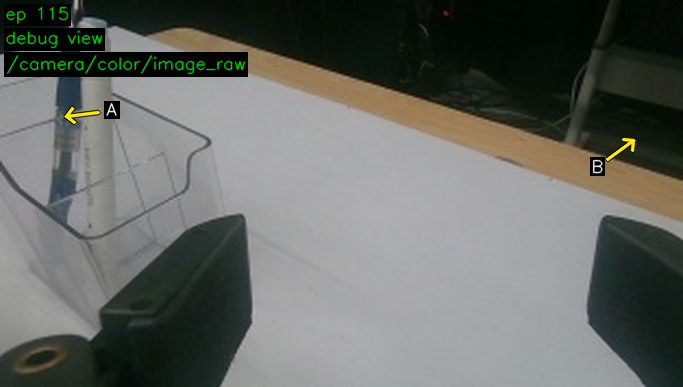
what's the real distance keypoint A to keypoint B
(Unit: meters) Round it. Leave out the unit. 2.0
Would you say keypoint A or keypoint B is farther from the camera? keypoint B
